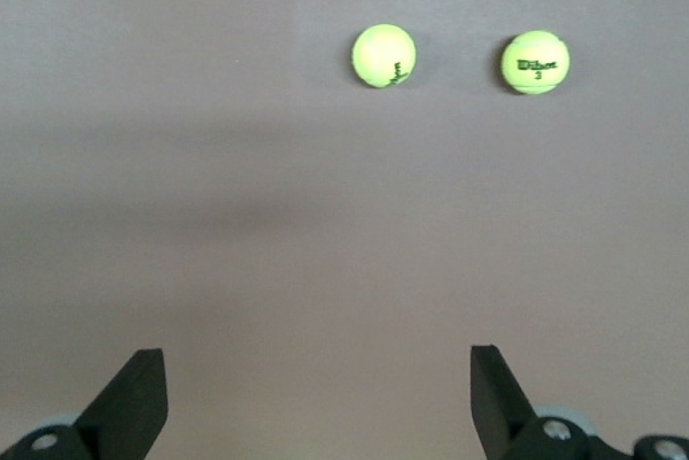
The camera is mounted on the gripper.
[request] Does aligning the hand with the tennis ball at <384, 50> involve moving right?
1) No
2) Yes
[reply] 2
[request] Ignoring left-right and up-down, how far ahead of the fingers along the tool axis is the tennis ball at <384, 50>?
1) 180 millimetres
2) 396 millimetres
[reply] 2
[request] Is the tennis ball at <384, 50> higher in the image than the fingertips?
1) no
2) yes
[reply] 2
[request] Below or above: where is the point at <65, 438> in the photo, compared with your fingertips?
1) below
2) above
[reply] 1
